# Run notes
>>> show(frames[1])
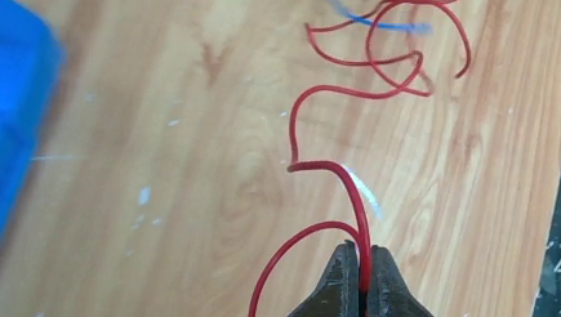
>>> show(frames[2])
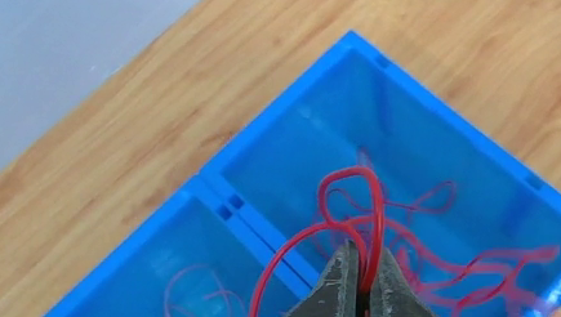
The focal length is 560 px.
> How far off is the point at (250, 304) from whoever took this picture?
Close to 43.4 cm.
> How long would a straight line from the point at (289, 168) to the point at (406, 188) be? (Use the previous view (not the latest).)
Around 6.3 cm.
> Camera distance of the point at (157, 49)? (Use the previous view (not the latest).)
About 29.3 cm from the camera.
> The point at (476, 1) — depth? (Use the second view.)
It's 52.3 cm away.
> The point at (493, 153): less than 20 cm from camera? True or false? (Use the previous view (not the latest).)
false
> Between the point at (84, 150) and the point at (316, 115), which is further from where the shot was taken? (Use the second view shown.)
the point at (84, 150)
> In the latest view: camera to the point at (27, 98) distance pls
53.6 cm, roughly.
